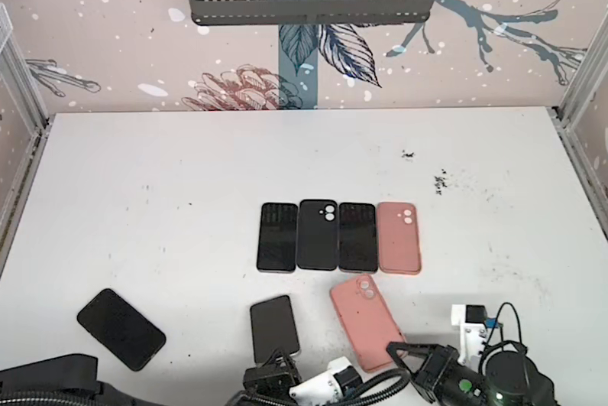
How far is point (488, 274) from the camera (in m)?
0.99
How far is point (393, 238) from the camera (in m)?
1.04
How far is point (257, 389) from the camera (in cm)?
71.8
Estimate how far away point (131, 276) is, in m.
0.99
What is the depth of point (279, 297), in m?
0.94
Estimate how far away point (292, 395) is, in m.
0.71
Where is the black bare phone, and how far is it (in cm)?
(357, 221), 106.4 cm
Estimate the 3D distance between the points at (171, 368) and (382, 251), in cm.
41.6
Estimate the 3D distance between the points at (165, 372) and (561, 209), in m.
0.79
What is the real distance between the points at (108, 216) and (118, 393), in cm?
63.3
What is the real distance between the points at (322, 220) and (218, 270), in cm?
22.5
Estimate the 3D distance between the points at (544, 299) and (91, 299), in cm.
77.9
